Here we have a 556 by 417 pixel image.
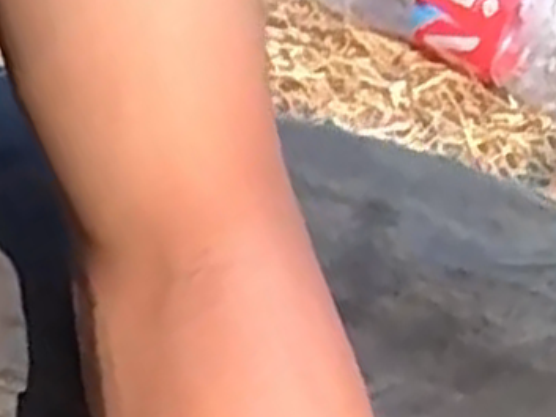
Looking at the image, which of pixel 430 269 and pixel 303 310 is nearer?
pixel 303 310

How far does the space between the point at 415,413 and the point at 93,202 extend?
0.135 m

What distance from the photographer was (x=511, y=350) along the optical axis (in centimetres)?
37.1

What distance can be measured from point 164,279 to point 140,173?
2.8 centimetres

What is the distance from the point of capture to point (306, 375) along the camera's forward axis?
31.9 centimetres

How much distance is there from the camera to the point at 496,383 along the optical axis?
1.228 feet

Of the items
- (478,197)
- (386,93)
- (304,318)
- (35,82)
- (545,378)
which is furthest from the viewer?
(386,93)

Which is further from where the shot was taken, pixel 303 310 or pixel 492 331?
pixel 492 331

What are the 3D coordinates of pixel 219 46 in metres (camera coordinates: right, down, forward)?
(-0.014, -0.040, 0.299)

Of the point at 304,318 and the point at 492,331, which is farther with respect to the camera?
the point at 492,331

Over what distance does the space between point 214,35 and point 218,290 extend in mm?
64

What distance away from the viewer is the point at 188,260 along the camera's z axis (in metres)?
0.308

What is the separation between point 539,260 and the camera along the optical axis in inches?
15.18

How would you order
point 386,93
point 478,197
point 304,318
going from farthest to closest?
point 386,93, point 478,197, point 304,318

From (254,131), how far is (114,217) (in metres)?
0.043

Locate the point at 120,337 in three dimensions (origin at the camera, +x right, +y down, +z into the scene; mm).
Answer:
(-40, 33, 321)

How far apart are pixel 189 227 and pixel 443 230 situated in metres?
0.118

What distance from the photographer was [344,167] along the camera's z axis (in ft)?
1.388

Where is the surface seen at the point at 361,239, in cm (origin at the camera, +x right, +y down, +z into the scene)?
(2.8, 1.1, 40.8)

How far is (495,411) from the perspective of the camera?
0.377 meters

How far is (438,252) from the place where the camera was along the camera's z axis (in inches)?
15.44

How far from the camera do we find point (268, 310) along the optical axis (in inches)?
12.58

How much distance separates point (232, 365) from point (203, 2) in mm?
90
